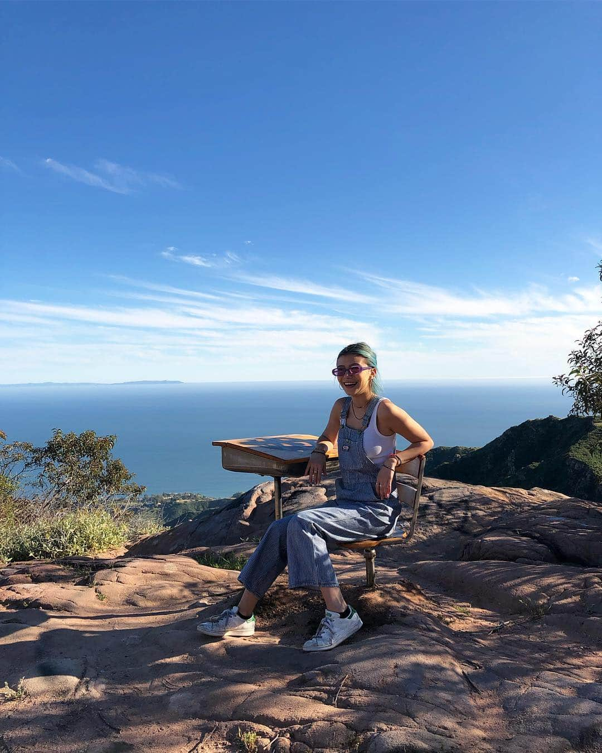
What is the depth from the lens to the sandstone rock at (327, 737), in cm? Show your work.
Edge pixels: (292, 736), (354, 734)
Physical size across the line of sight ≈ 30.1 cm
Size in pixels = √((354 − 292)² + (736 − 734)²) = 62 px
Focal length ≈ 510 px
Distance from the camera = focal length × physical size ÷ size in pixels = 510 × 30.1 ÷ 62 = 247.6 cm
